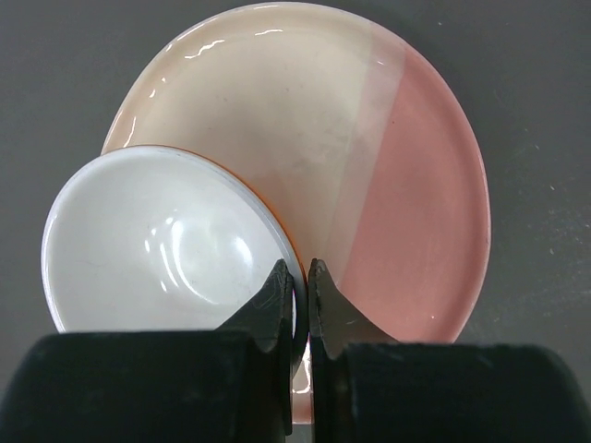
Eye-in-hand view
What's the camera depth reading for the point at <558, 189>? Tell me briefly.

From where the picture was taken, the point at <558, 189> is about 6.0 in away.

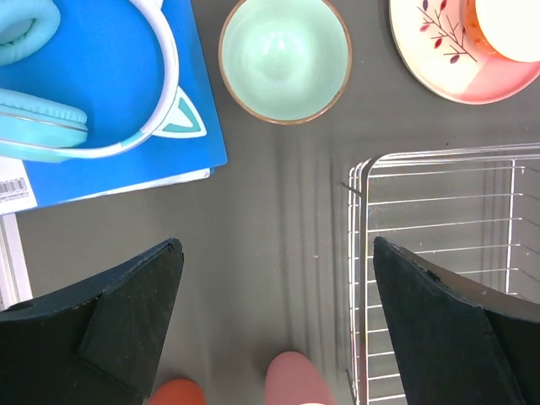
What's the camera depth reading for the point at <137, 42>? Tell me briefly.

From where the picture was taken, the point at <137, 42> is about 12.7 in away.

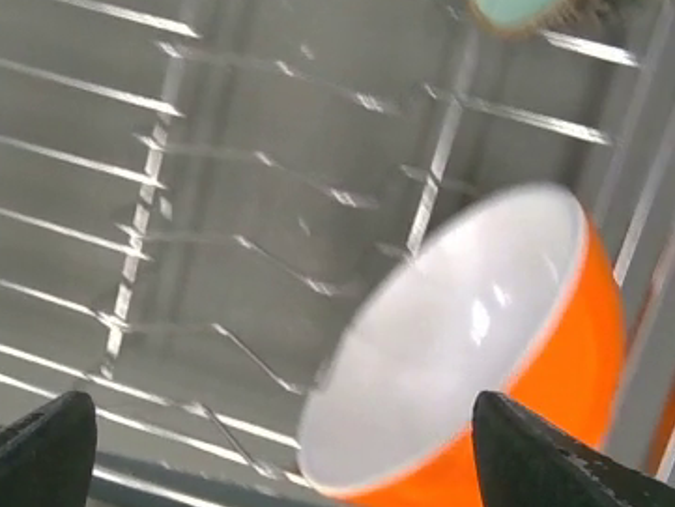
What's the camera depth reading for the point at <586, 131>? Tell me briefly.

From where the picture was taken, the point at <586, 131> is about 11.9 in away.

